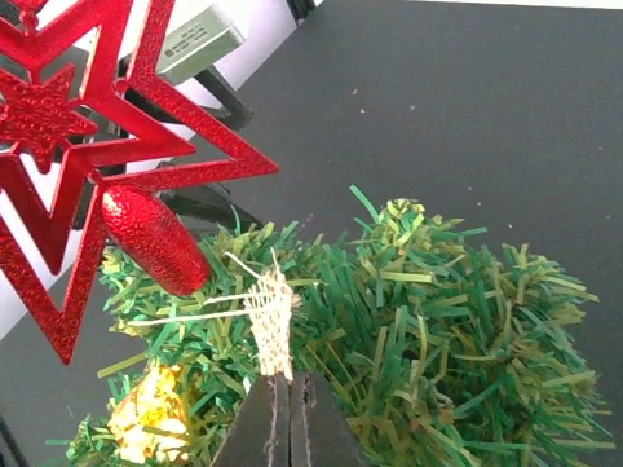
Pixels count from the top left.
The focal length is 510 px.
> How far from the camera would you say the gold ornament at pixel (x=153, y=410) is? Round it. Reply in plain English.
The photo places the gold ornament at pixel (x=153, y=410) at a depth of 15 cm.
> How far back from the lens is pixel (x=303, y=104)? Round it. Reply in plain English.
Pixel (x=303, y=104) appears at a camera distance of 63 cm.
> dist the gold ornament at pixel (x=153, y=410) to pixel (x=443, y=148)? Round it. Reply in plain English.
As the crow flies, the gold ornament at pixel (x=153, y=410) to pixel (x=443, y=148) is 42 cm.
> depth from camera for pixel (x=7, y=293)
Round it. Reply in plain English.
The photo places pixel (x=7, y=293) at a depth of 63 cm.
> distance camera pixel (x=372, y=366)
Round it. Reply in plain English.
The scene depth at pixel (x=372, y=366) is 11 cm.
> quick check: pixel (x=401, y=250) or pixel (x=443, y=148) closer to cam? Reply in plain English.
Comparing pixel (x=401, y=250) and pixel (x=443, y=148), the smaller distance from the camera belongs to pixel (x=401, y=250).
